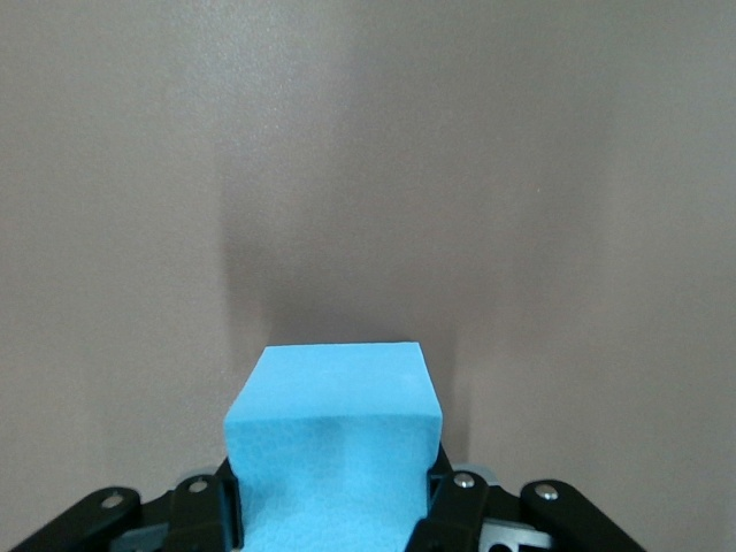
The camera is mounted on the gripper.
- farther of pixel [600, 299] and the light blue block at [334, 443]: pixel [600, 299]
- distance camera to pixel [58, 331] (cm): 16.9
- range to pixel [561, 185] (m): 0.170
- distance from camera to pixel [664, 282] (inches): 7.0
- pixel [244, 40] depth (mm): 155
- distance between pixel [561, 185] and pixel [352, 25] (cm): 9.7
